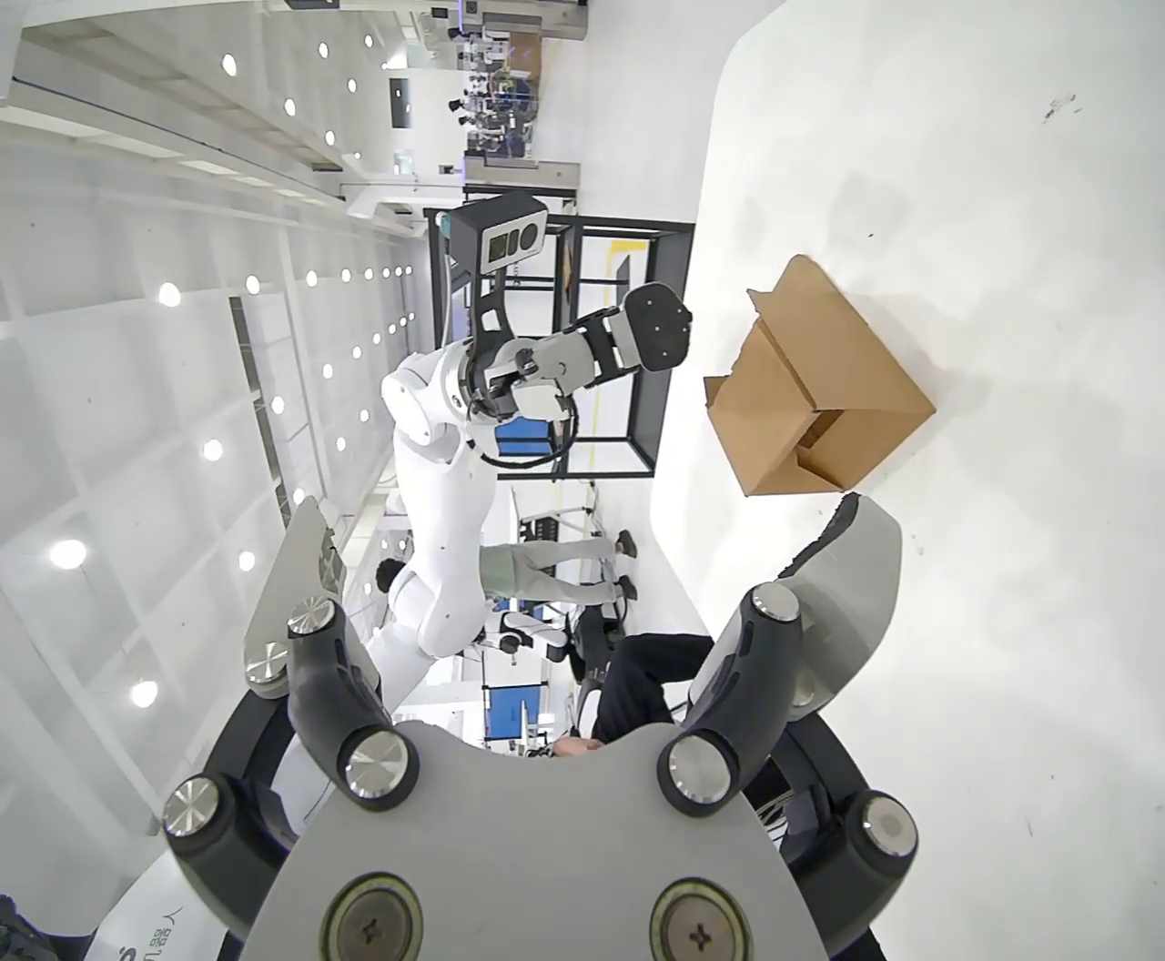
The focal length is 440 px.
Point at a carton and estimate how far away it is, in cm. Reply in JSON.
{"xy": [817, 390], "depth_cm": 22.4}
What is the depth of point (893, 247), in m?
0.250
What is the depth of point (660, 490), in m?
0.653
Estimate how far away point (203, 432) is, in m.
3.891
